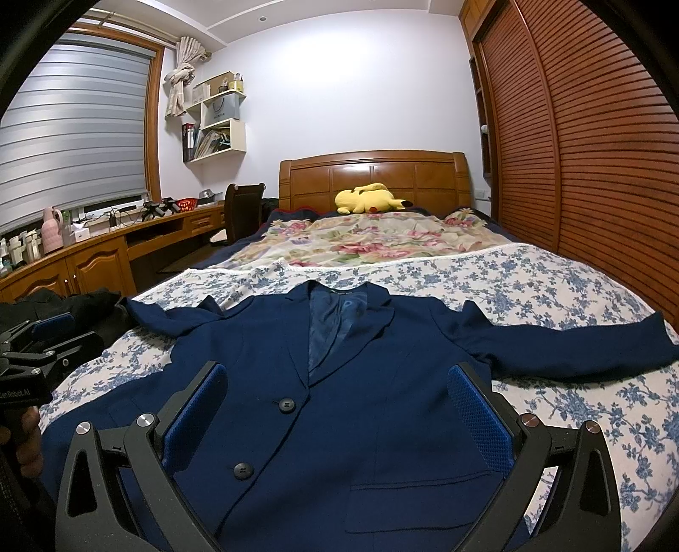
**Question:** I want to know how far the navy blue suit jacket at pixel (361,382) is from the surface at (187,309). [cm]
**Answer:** 37.2 centimeters

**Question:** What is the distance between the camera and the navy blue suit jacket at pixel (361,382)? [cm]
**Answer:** 29.4 centimeters

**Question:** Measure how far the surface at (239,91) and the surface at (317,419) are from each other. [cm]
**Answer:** 223.6 centimeters

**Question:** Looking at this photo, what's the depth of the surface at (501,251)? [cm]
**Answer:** 66.6 centimeters

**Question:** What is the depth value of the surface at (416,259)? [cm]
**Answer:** 72.7 centimeters

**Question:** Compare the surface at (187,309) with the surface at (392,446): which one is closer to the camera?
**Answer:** The surface at (392,446)

